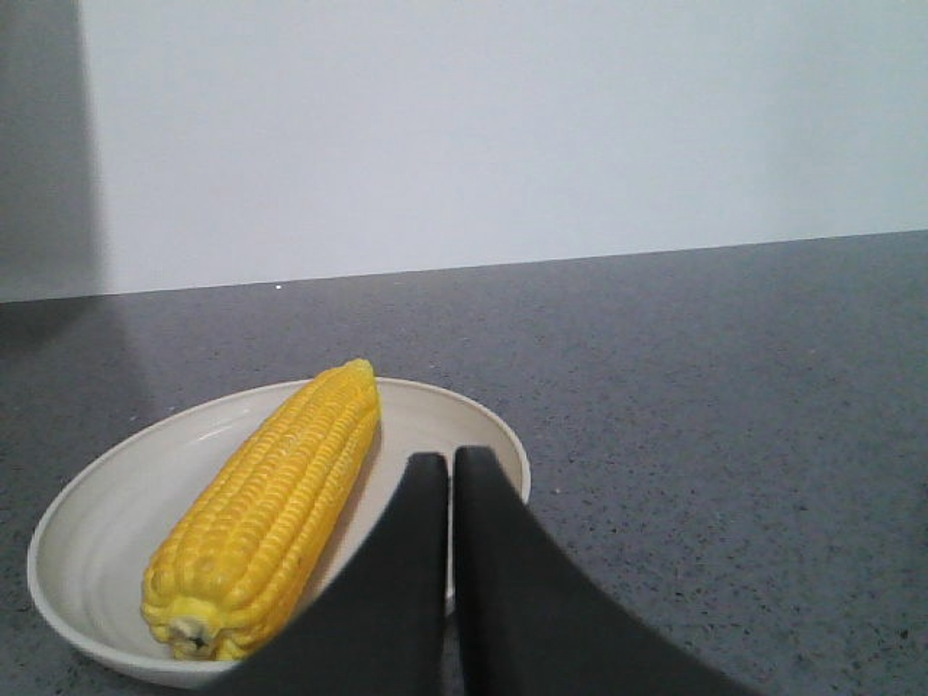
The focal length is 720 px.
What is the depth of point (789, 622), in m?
0.246
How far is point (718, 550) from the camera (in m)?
0.282
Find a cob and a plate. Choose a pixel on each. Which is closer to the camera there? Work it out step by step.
Cob: at (226, 576), depth ≈ 22.3 cm
Plate: at (97, 535), depth ≈ 28.2 cm
Comparison: 22.3 < 28.2
Closer: cob
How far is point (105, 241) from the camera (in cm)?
66.3
